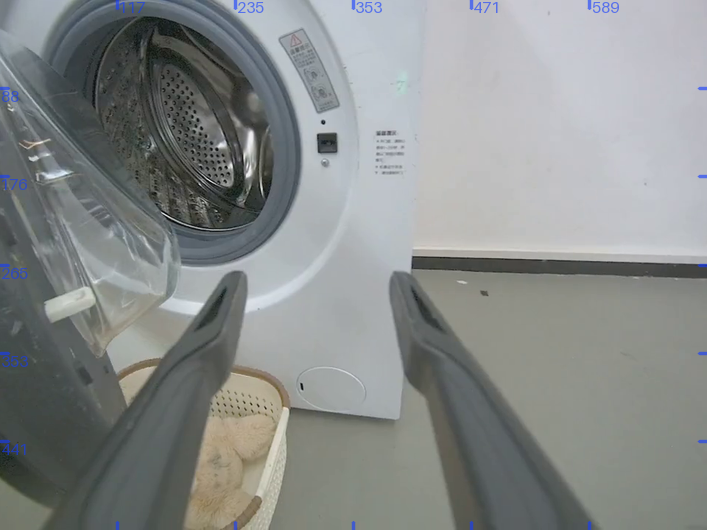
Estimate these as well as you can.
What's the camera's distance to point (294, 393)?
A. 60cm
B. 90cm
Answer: A. 60cm
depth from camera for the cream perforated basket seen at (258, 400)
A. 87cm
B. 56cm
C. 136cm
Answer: B. 56cm
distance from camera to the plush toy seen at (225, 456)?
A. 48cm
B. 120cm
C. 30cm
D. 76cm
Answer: A. 48cm
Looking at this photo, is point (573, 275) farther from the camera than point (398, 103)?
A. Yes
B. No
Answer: A. Yes
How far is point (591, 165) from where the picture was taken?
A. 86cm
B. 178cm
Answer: A. 86cm
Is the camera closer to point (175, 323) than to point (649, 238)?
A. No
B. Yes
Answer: B. Yes
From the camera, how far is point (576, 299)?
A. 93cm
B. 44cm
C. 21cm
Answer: A. 93cm
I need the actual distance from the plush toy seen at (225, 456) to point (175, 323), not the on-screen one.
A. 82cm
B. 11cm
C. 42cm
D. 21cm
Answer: D. 21cm
